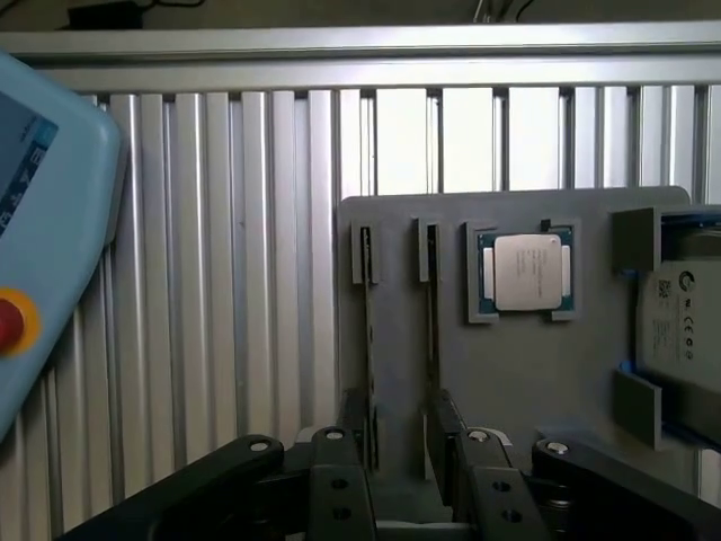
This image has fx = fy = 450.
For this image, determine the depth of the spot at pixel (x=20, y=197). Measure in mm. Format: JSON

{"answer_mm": 234}

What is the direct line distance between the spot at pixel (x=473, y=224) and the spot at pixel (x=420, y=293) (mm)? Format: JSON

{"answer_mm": 50}

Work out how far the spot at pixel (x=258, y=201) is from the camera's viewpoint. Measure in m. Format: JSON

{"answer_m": 0.269}

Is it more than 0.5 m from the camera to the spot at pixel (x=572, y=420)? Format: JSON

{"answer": false}

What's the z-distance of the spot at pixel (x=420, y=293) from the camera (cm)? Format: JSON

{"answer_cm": 26.1}

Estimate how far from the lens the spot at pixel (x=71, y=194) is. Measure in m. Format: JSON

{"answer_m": 0.233}

